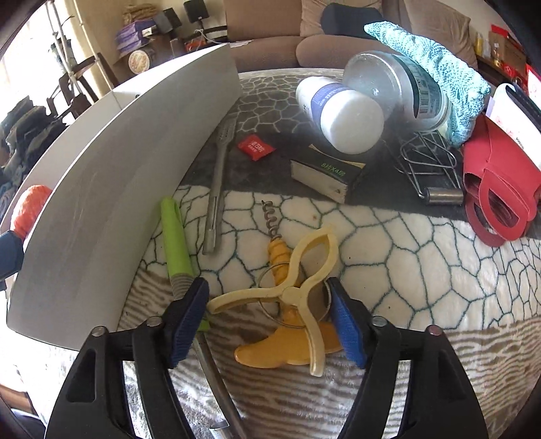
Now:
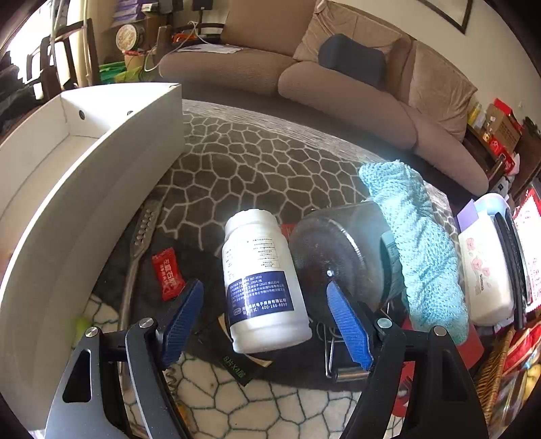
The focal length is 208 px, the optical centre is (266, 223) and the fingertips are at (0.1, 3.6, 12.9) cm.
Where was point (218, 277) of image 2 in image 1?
[298, 141]
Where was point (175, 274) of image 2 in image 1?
[262, 144]
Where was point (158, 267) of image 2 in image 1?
[245, 147]
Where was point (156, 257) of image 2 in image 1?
[242, 143]
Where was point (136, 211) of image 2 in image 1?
[212, 131]
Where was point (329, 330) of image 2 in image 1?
[405, 162]
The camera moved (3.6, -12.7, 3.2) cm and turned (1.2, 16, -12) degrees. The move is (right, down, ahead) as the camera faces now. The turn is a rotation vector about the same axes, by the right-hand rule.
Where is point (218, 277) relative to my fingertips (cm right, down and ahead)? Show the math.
Match in image 1: (298, 141)
Lens distortion: small
Without the rotation = (298, 141) rotated by (-1.2, -16, 12) degrees = (256, 149)
Shift in y = 149 - 277 = -128 px
Pixels from centre = 149 - 223 = -74 px
Depth = (focal length * move down - pixels from centre * move ahead) / shift = (208 * (-12.7) - (-74) * 3.2) / (-128) = (-2641.6 - (-236.8)) / (-128) = -2404.8 / (-128) = 18.8 cm
Right of the camera = (x - centre x) * depth / focal length = (218 - 266) * 18.8 / 208 = -4.3 cm
Down from the camera = (y - centre y) * depth / focal length = (277 - 223) * 18.8 / 208 = 4.9 cm
From the fingertips = (right, down, depth) - fingertips = (-4.3, 4.9, 18.8) - (0.1, 3.6, 12.9) = (-4.4, 1.3, 5.9) cm
Between the fingers? no
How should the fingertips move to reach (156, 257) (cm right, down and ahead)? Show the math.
Match in image 1: (242, 143)
Lens distortion: too large to triangulate
Estimated depth: about 17.2 cm
Right of the camera: about -10.1 cm
Down from the camera: about 3.1 cm
From the fingertips = (right, down, depth) - fingertips = (-10.1, 3.1, 17.2) - (0.1, 3.6, 12.9) = (-10.2, -0.5, 4.3) cm
Between the fingers? no
